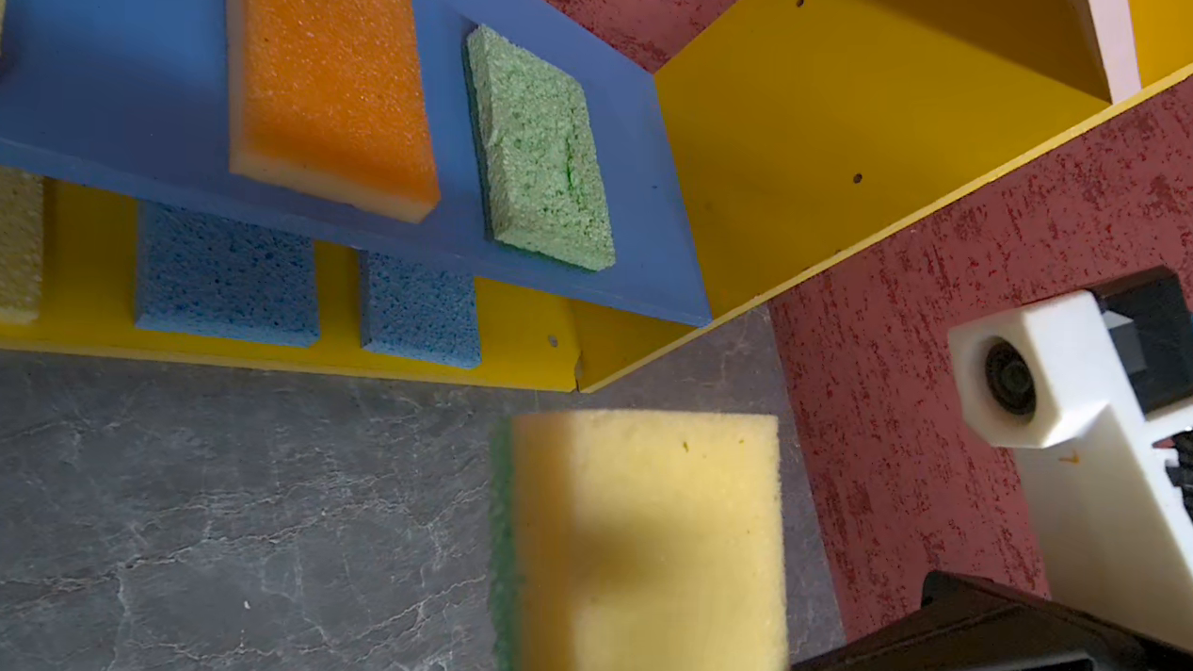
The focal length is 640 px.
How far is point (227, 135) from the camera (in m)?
0.228
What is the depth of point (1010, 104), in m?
0.340
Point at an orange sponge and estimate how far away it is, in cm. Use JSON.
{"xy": [323, 59], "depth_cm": 24.7}
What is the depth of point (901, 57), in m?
0.381
